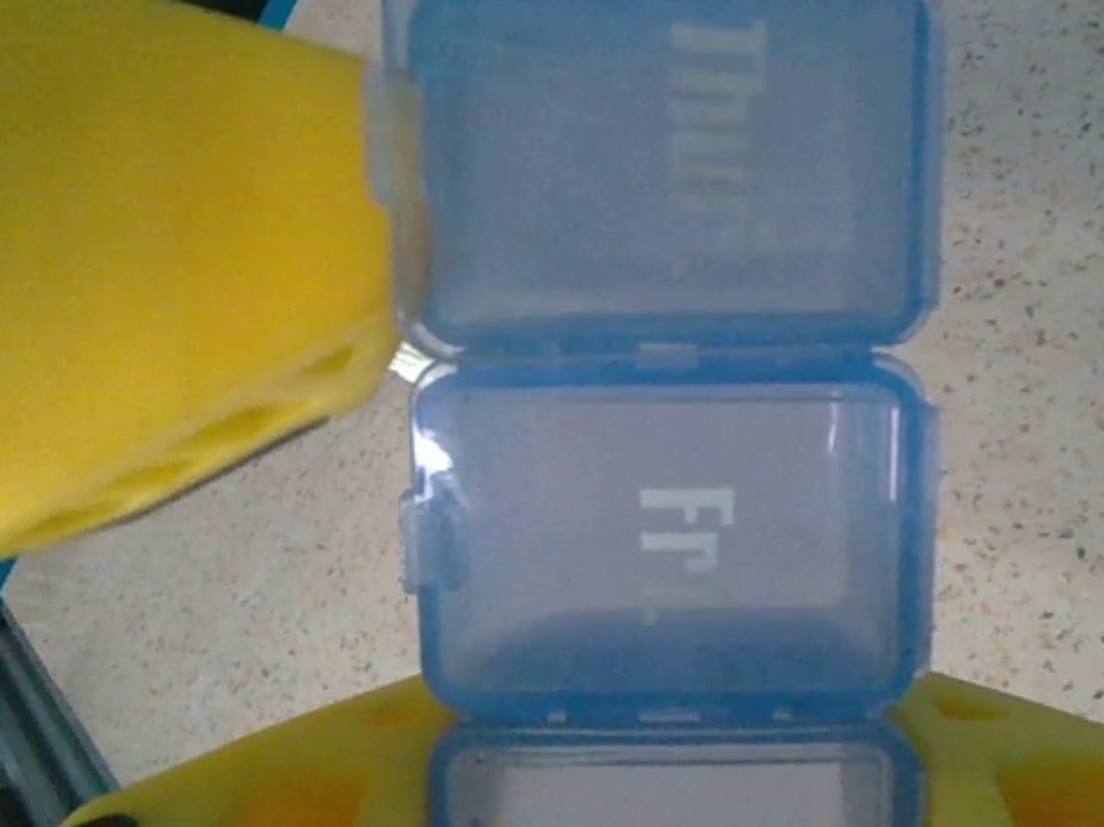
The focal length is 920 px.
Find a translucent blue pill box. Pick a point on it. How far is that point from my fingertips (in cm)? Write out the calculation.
Where the fingertips would meet: pixel (676, 716), depth ≈ 9.3 cm
Translucent blue pill box: pixel (646, 543), depth ≈ 6.9 cm
Ahead = object depth - fingertip depth = 6.9 - 9.3 = -2.4 cm
Right of the fingertips ≈ -0.3 cm
Down from the fingertips ≈ -2.2 cm
Distance = √(ahead² + right² + down²) = √((-2.4)² + (-0.3)² + (-2.2)²) = 3.3 cm
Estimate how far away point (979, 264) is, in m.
0.257
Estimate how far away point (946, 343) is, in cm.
25.5
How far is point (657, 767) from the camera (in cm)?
7.0
